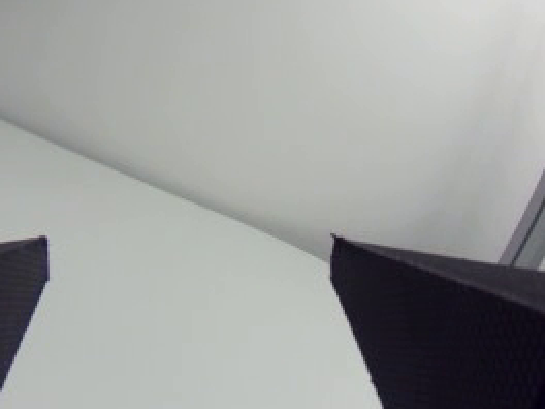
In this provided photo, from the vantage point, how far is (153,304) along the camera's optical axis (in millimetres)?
450

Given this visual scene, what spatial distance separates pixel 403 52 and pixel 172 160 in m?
0.445

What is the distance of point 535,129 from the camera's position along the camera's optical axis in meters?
0.865

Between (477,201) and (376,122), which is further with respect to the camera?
(477,201)

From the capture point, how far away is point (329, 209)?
85.3cm

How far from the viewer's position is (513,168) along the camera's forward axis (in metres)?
0.884

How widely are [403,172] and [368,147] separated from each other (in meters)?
0.088

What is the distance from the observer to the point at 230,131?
0.780 meters

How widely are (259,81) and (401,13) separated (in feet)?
0.922

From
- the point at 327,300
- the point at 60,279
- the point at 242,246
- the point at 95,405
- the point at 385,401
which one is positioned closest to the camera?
the point at 385,401

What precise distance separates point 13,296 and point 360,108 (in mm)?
763

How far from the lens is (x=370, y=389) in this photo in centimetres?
47.7

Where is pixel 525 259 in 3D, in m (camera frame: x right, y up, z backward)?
(0.399, -0.099, -0.663)

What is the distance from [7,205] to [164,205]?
0.276 metres

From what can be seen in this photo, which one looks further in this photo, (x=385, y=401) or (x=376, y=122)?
(x=376, y=122)

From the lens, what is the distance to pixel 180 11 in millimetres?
701

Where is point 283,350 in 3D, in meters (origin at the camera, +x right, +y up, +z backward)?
(0.015, -0.154, -0.483)

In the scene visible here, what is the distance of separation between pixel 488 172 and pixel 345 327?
1.592ft

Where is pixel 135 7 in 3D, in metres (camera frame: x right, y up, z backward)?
(-0.218, 0.317, -0.688)

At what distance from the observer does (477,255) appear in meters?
0.939

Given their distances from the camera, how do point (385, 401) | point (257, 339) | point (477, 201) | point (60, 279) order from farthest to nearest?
point (477, 201), point (257, 339), point (60, 279), point (385, 401)

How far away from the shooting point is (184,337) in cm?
42.5

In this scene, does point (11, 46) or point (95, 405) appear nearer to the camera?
point (95, 405)
